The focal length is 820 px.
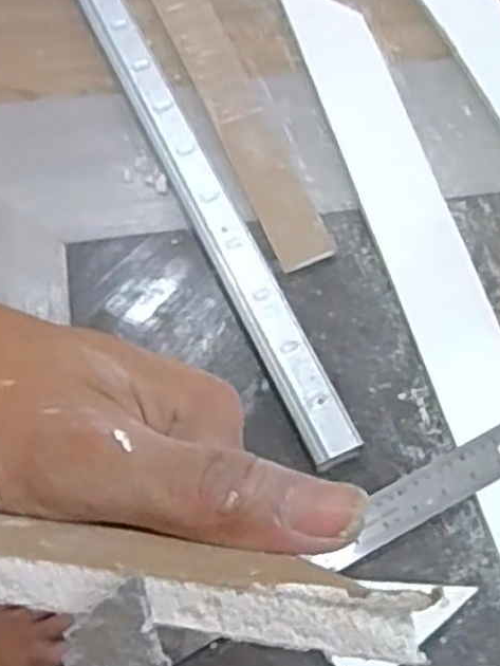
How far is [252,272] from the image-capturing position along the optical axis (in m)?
0.695

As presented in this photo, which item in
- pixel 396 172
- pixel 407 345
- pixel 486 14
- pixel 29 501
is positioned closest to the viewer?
pixel 29 501

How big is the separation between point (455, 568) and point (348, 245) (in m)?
0.289

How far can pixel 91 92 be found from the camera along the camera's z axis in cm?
80.3

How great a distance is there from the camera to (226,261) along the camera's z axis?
69.9cm

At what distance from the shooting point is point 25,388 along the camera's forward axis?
7.39 inches

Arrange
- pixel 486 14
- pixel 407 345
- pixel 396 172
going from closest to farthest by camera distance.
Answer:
pixel 407 345
pixel 396 172
pixel 486 14

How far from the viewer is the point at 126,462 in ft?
0.576

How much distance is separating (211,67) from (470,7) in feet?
0.896

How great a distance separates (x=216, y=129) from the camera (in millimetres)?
778

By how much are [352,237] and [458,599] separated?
320 millimetres

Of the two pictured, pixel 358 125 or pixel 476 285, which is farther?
pixel 358 125

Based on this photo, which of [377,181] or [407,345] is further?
[377,181]

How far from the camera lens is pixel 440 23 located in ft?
2.735

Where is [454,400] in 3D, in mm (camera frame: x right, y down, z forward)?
(169, 56, 667)

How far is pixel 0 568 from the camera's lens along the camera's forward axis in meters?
0.155

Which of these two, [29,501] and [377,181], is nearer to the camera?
[29,501]

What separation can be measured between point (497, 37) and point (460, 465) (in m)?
0.456

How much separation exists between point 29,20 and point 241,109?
0.800 feet

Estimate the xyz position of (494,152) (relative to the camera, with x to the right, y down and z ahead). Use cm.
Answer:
(22.7, -16.6, 76.3)

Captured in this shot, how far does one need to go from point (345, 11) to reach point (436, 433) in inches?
17.57

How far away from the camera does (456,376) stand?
0.678m

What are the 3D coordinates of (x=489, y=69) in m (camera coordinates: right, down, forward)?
(0.235, -0.256, 0.810)
